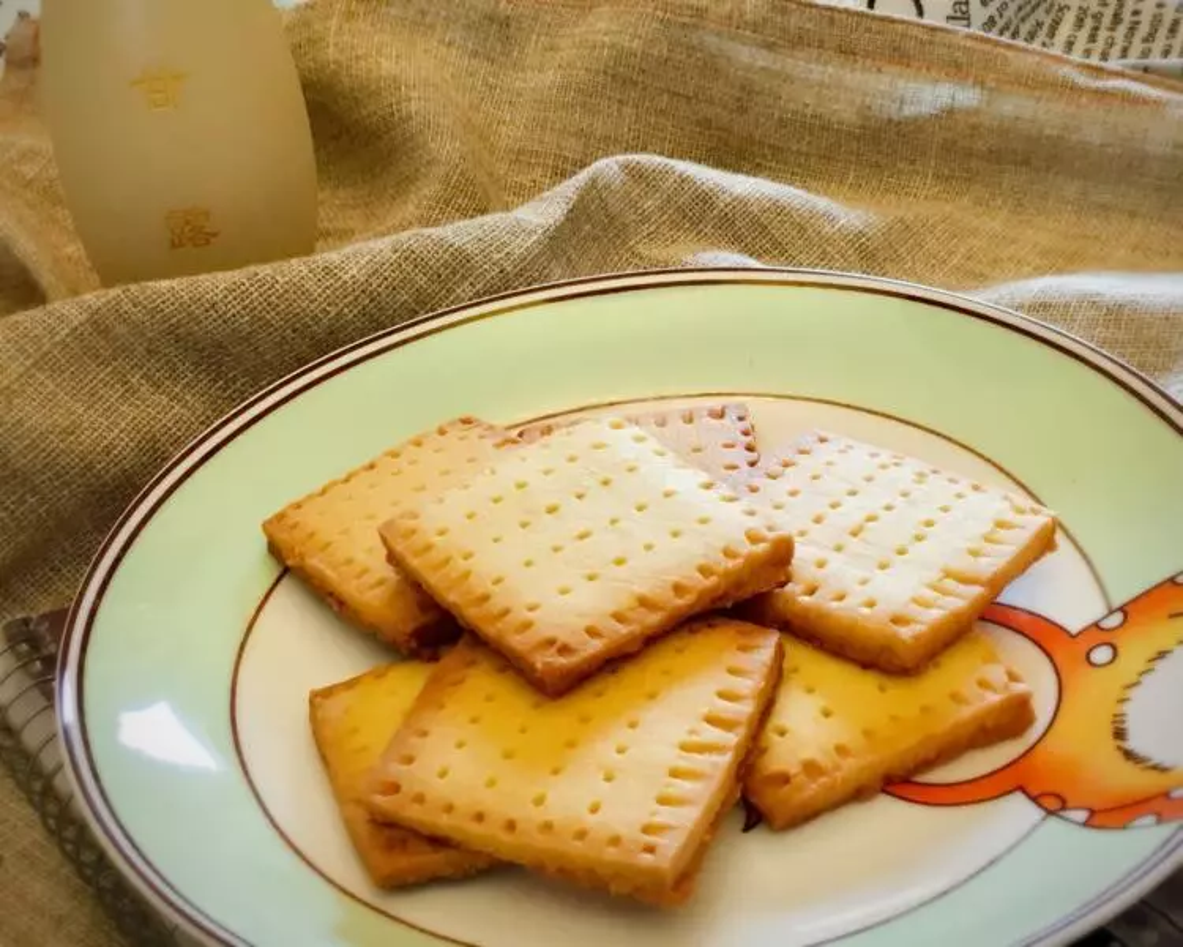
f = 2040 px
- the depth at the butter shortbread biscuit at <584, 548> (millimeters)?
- The camera is separated from the butter shortbread biscuit at <584, 548> by 328 millimeters.
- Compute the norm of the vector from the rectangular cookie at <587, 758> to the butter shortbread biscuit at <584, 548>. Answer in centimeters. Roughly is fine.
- The 3D distance between the rectangular cookie at <587, 758> and the butter shortbread biscuit at <584, 548> comes to 4 centimeters.
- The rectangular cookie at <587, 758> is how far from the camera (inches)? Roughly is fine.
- The camera is separated from the rectangular cookie at <587, 758> by 12 inches.
